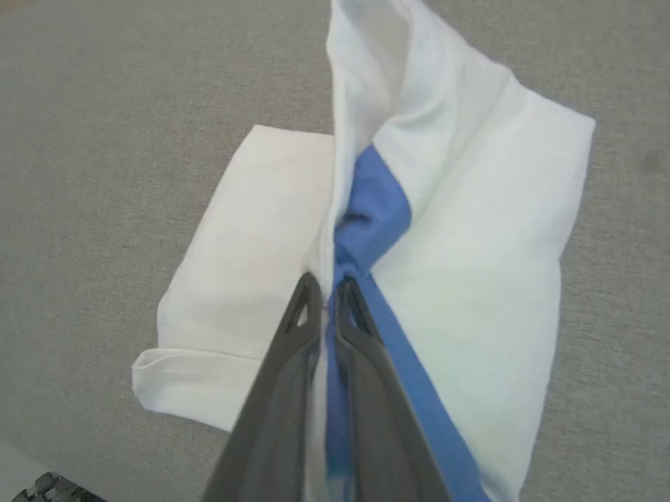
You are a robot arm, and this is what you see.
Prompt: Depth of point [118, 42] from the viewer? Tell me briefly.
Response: The camera is separated from point [118, 42] by 31 cm.

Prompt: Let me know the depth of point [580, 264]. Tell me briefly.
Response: The camera is separated from point [580, 264] by 18 cm.

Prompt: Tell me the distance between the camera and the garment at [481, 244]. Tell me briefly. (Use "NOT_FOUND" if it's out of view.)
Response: The scene depth at the garment at [481, 244] is 15 cm.

